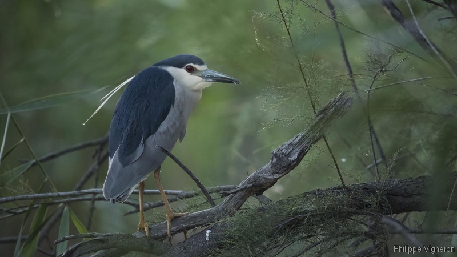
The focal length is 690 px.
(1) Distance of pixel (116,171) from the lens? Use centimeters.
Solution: 131.1 cm
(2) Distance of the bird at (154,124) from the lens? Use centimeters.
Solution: 136.8 cm
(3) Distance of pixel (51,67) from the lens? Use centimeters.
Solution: 153.9 cm
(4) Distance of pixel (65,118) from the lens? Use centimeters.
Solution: 186.5 cm
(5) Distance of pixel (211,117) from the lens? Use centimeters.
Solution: 190.1 cm
